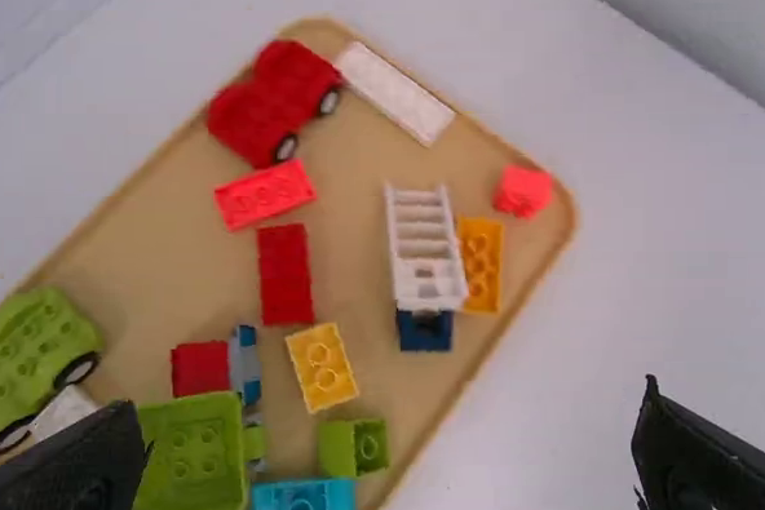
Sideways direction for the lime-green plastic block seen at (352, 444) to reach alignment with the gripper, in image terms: right.
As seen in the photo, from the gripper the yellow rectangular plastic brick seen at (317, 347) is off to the left.
